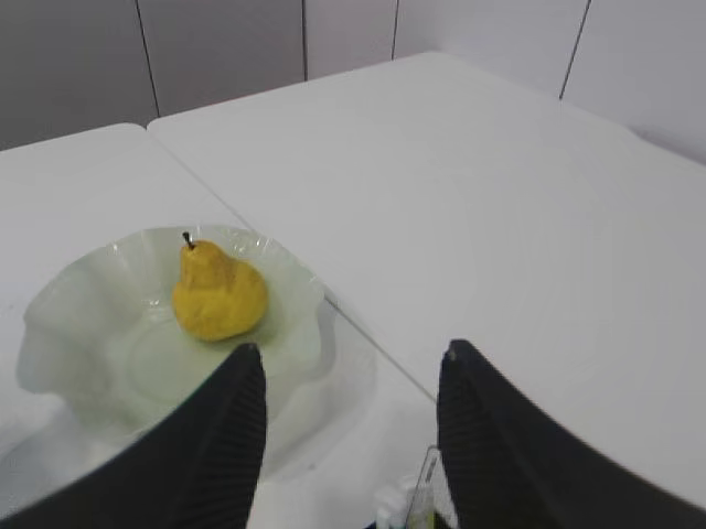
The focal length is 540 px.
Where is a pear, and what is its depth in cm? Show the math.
Pixel: (217, 294)
Endpoints: (177, 283), (268, 301)
Apparent size = sqrt((268 - 177)**2 + (301 - 283)**2) = 93 px
True size ~ 7.2 cm
Distance from the camera = focal length * true size / apparent size = 540 * 7.2 / 93 = 41.8 cm
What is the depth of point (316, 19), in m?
1.337
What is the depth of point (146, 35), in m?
1.142
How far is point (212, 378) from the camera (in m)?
0.099
